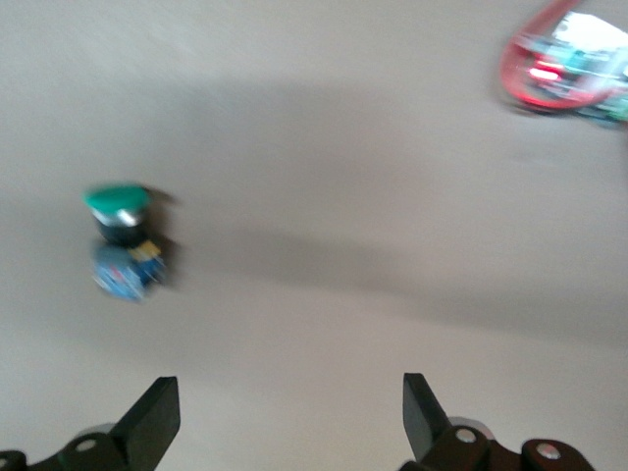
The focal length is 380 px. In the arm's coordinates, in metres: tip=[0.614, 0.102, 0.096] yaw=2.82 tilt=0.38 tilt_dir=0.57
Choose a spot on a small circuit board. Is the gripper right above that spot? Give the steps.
Small circuit board: at (578, 70)
Spot straight below the gripper: (338, 275)
Error right in the image ~ 0.118 m
Error up in the image ~ 0.125 m
Image right, in the arm's axes = (cos(yaw), sin(yaw)) = (cos(2.82), sin(2.82)) = (-0.949, 0.316)
Image up, in the arm's axes = (-sin(yaw), cos(yaw)) = (-0.316, -0.949)
Move = error right * image right + error up * image up = 0.118 * (-0.949, 0.316) + 0.125 * (-0.316, -0.949) = (-0.151, -0.081) m
New position = tip + move = (0.614, 0.102) + (-0.151, -0.081) = (0.463, 0.021) m
Distance to move = sqrt((-0.151)**2 + (-0.081)**2) = 0.171 m
Lined up (within 0.02 m)? 0.171 >= 0.02, so no
